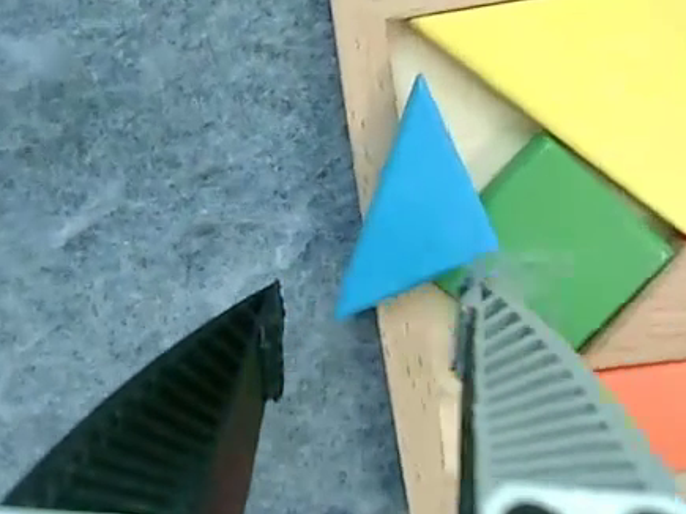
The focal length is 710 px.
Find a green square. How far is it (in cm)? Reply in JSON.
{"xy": [566, 240], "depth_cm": 13.7}
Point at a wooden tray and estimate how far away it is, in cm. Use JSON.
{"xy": [361, 62], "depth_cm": 13.2}
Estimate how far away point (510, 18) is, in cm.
12.9
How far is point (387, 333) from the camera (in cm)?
14.4
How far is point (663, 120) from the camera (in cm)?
13.3
